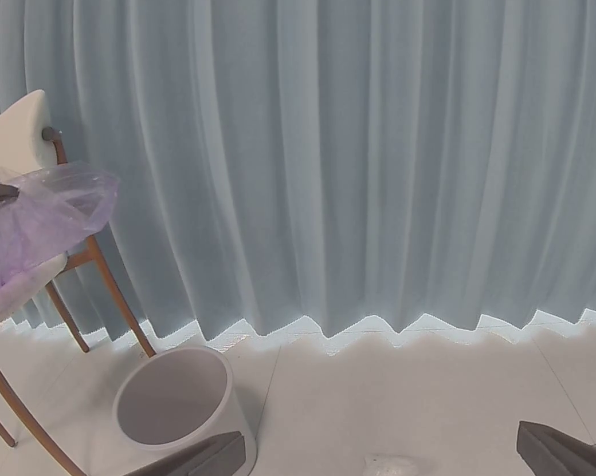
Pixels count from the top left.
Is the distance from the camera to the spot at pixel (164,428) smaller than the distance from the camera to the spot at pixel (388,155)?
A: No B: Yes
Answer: B
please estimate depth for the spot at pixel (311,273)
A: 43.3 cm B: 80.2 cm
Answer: B
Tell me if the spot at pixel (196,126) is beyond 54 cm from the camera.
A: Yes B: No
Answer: A
